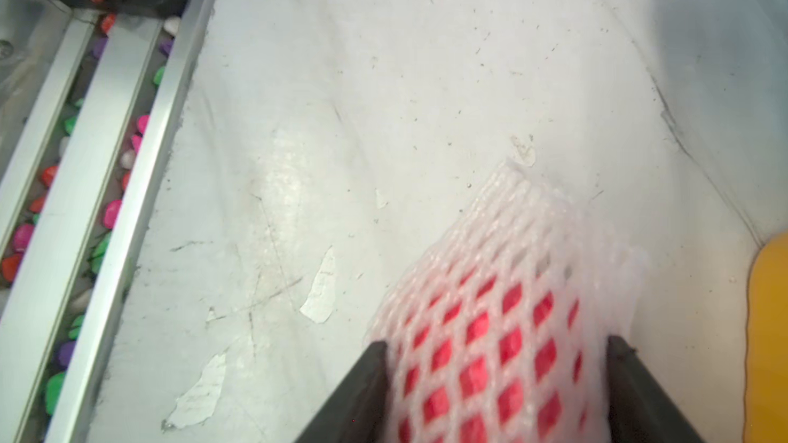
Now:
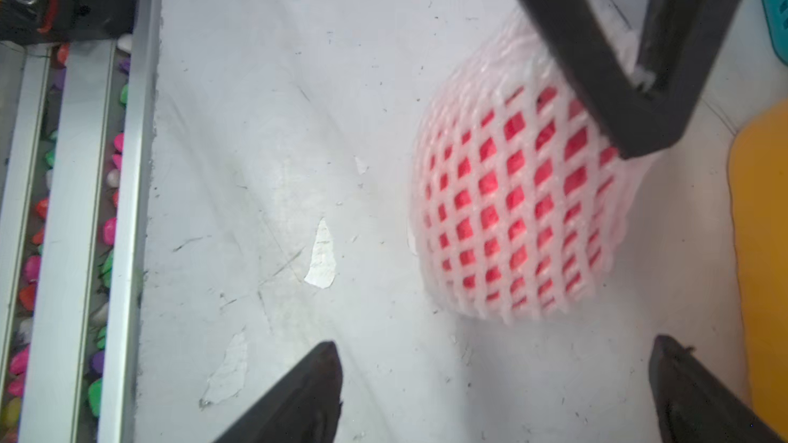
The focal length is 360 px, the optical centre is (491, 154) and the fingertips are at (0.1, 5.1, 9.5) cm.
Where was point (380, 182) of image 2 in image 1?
[397, 221]
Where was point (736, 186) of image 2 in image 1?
[756, 302]
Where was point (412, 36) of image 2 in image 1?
[456, 79]
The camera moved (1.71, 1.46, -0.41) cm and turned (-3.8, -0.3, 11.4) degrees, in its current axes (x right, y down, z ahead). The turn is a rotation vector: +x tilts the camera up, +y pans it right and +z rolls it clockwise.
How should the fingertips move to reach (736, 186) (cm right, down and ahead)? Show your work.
In image 1: (756, 302)
Lens distortion: small
Corrected for the turn = (756, 302) rotated by (3.8, 0.3, -11.4) degrees = (775, 221)
Parallax in x = 775 - 736 = 39 px
Pixels from centre = 775 - 491 = 284 px
Depth = (focal length · move right - pixels from centre · move ahead) / parallax = (360 · 1.71 - 284 · (-0.41)) / 39 = (615.6 - (-116.44)) / 39 = 732.04 / 39 = 18.8 cm
Right of the camera = (x - centre x) · depth / focal length = (736 - 491) · 18.8 / 360 = 12.8 cm
Down from the camera = (y - centre y) · depth / focal length = (186 - 154) · 18.8 / 360 = 1.7 cm
From the fingertips = (right, down, depth) - fingertips = (12.8, 1.7, 18.8) - (0.1, 5.1, 9.5) = (12.7, -3.4, 9.3) cm
Would the fingertips close on that exact spot? no
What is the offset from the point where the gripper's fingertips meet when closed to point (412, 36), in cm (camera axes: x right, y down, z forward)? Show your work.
In image 1: (456, 79)
Lens distortion: small
Corrected for the turn = (456, 79) rotated by (3.8, 0.3, -11.4) degrees = (441, 62)
Parallax in x = 441 - 412 = 29 px
Pixels from centre = 441 - 491 = -50 px
Depth = (focal length · move right - pixels from centre · move ahead) / parallax = (360 · 1.71 - (-50) · (-0.41)) / 29 = (615.6 - 20.5) / 29 = 595.1 / 29 = 20.5 cm
Right of the camera ≈ -4.5 cm
Down from the camera ≈ -6.3 cm
From the fingertips = (right, down, depth) - fingertips = (-4.5, -6.3, 20.5) - (0.1, 5.1, 9.5) = (-4.6, -11.4, 11.0) cm
Would the fingertips close on that exact spot? no
